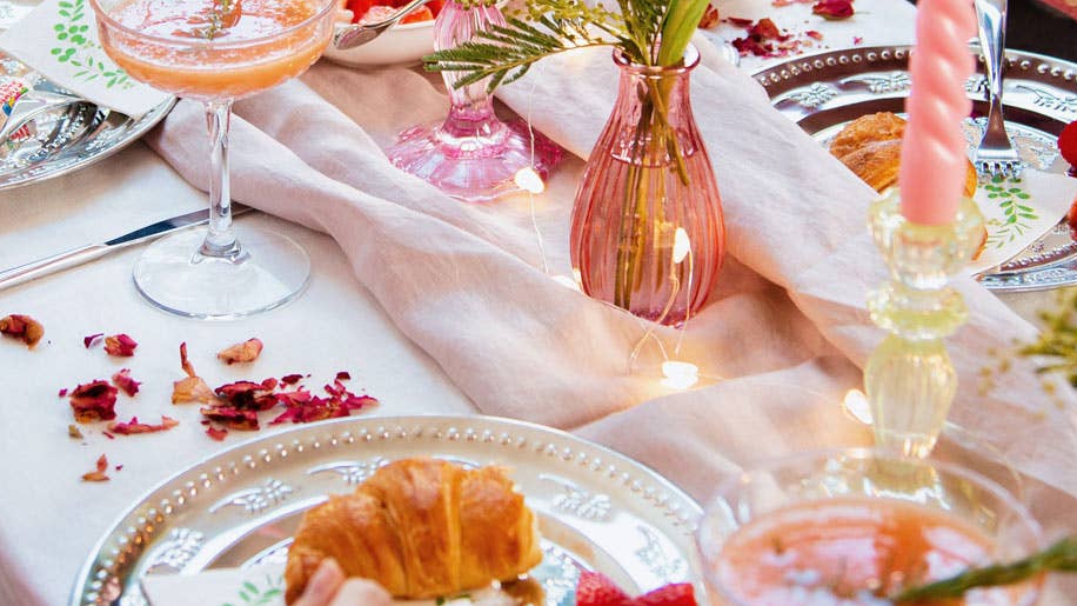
The range from the camera to the pink ribbed bud vase at 650,199 is 102.7 centimeters.
From the viewpoint of this photo, the coupe cocktail glass at 216,74 is 104.4 centimeters away.
Seen from the camera, the butter knife on plate at 57,262 lies at a depth of 109.3 centimeters.
Depth-wise, of the spot at pixel 339,441 and the spot at pixel 29,186, the nearer is the spot at pixel 339,441.
The spot at pixel 991,333 appears at a camera distance of 98.5 centimeters.
From the lens, the spot at pixel 788,491 is about 83.1 centimeters away.
The distance of the coupe cocktail glass at 216,74 from the pink ribbed bud vase at 650,199 is about 18.8 centimeters.
